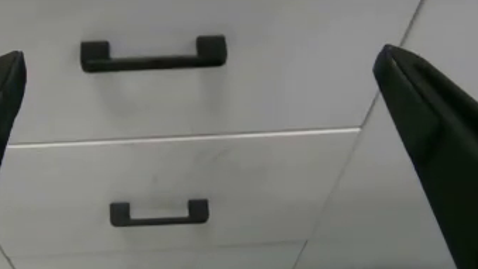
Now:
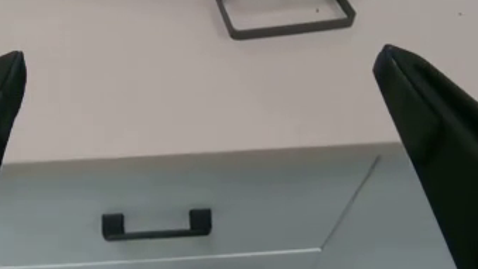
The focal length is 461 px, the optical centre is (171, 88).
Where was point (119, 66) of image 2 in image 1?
out of view
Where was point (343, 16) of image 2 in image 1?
out of view
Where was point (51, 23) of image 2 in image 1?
out of view
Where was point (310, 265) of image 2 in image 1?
[349, 153]
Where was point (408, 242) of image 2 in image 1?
hidden
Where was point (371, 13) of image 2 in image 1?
out of view
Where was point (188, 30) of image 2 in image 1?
out of view
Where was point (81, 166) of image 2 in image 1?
out of view
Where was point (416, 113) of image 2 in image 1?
on the gripper
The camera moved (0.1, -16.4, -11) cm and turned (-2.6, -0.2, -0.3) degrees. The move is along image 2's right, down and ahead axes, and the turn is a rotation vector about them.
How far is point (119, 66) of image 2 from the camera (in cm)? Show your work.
Same point in image 1: out of view, so can't triangulate
Depth ≈ 37.1 cm
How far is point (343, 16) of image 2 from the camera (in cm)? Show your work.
Same point in image 1: out of view, so can't triangulate
Depth ≈ 41.6 cm
